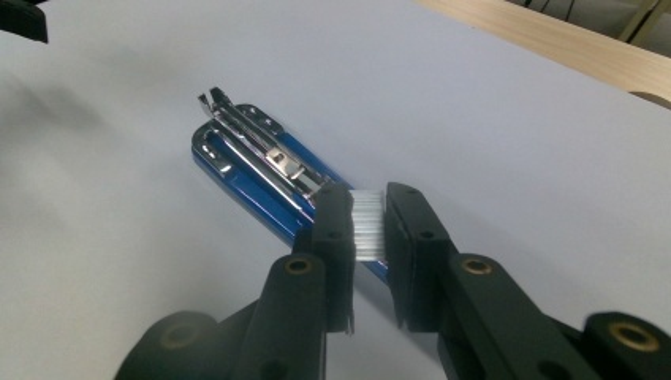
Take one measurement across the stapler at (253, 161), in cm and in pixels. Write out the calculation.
True size ≈ 5.7 cm
Endpoints: (226, 192), (282, 128)
Apparent size = sqrt((282 - 226)^2 + (192 - 128)^2) = 85 px
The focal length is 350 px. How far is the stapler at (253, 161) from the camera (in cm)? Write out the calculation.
Distance = focal length * true size / apparent size = 350 * 5.7 / 85 = 23.5 cm
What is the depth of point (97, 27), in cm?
35.6
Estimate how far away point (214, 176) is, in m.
0.23
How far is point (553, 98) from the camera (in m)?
0.26
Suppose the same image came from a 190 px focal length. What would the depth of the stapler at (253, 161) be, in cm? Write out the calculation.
Distance = focal length * true size / apparent size = 190 * 5.7 / 85 = 12.7 cm
